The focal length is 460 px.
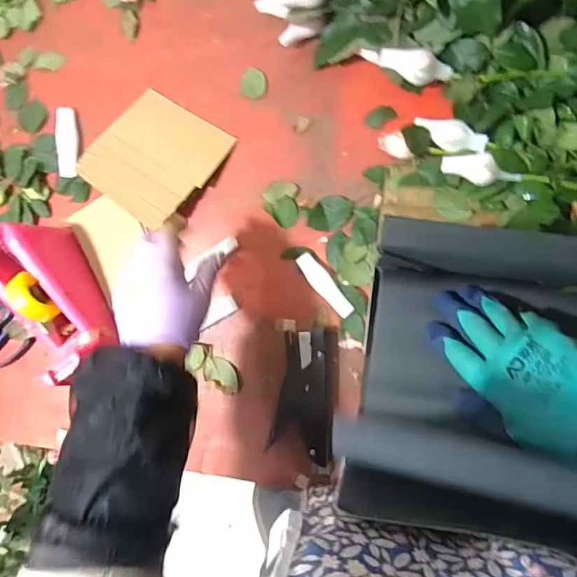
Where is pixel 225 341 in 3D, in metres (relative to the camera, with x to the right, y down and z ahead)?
(-0.075, 0.063, 0.561)

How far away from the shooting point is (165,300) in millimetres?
393

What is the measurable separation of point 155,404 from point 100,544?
3.75 inches

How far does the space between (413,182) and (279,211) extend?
0.16 meters

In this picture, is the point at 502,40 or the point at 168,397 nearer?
the point at 168,397

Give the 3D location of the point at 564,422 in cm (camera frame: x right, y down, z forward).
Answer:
(20.1, 9.7, 32.6)

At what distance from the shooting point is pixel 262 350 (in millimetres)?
554

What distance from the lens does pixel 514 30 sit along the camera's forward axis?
0.47 metres

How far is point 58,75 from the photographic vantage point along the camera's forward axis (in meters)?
0.61

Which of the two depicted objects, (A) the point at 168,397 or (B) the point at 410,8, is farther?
(B) the point at 410,8

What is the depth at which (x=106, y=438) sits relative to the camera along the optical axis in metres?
0.34

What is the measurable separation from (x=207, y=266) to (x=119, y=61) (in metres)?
0.35

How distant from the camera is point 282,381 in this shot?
1.797 feet

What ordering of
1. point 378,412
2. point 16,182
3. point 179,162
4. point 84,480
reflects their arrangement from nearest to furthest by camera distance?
1. point 84,480
2. point 378,412
3. point 179,162
4. point 16,182

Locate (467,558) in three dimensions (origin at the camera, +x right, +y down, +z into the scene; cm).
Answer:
(10.4, 15.6, 26.6)

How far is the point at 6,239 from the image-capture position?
505 mm

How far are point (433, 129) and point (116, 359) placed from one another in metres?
0.40

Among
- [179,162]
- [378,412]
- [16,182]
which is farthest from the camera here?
[16,182]

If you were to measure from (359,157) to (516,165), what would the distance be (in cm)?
17.3

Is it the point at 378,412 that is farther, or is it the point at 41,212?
the point at 41,212

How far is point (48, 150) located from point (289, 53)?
330mm

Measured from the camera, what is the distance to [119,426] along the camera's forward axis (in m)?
0.35

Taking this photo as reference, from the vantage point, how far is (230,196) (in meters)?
0.57
